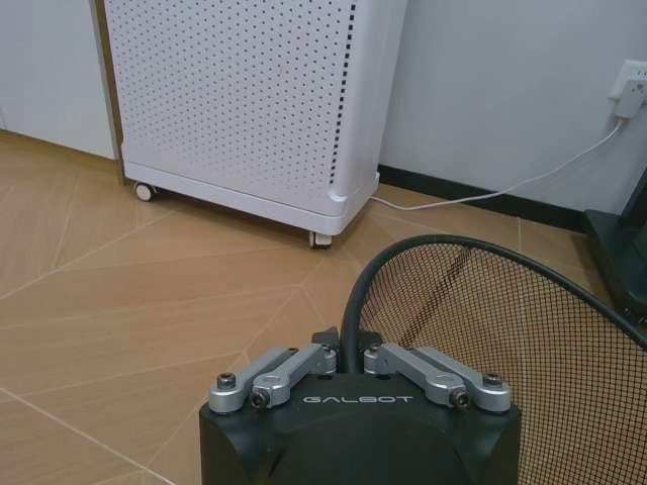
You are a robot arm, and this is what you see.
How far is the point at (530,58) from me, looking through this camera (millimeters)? 985
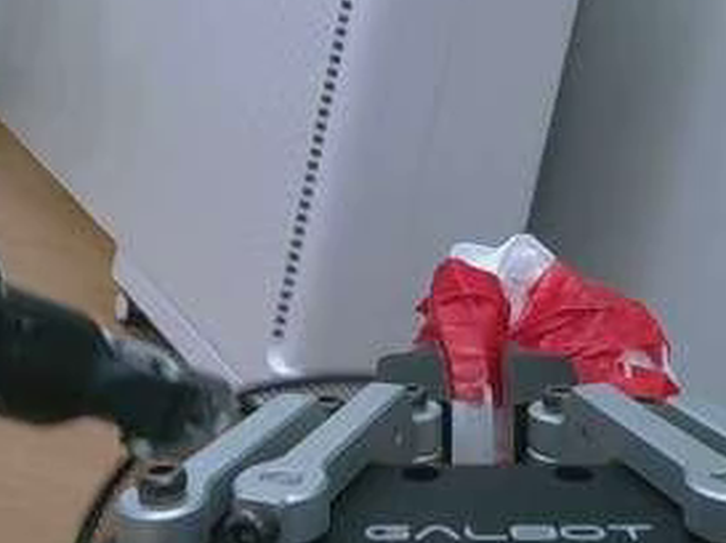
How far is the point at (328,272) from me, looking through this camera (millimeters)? 1089
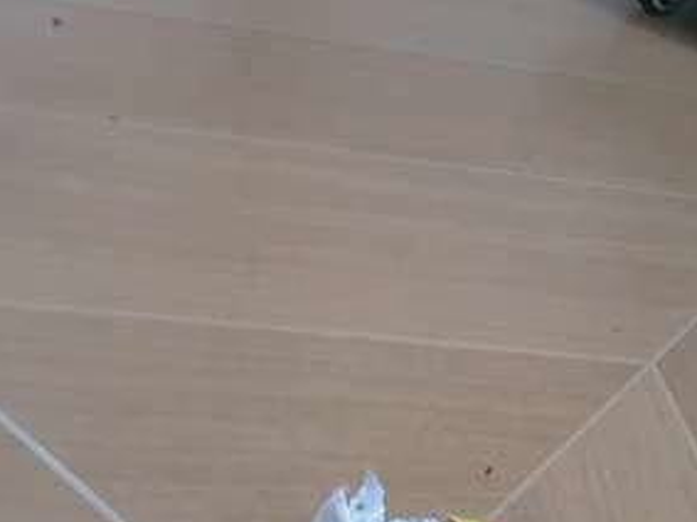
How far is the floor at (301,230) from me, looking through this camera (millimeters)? 399
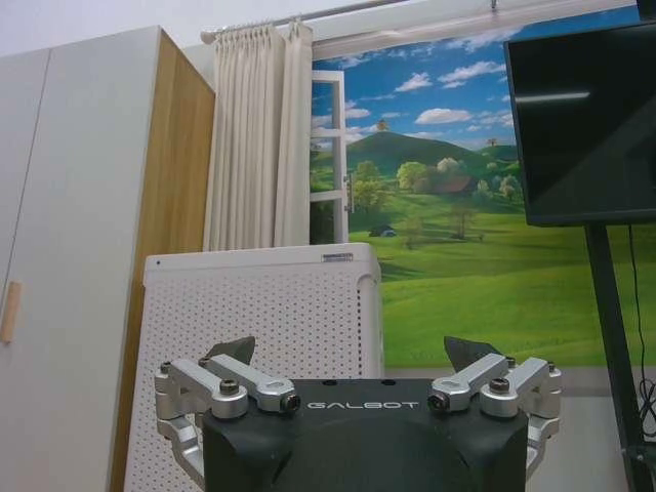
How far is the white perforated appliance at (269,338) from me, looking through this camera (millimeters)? 869
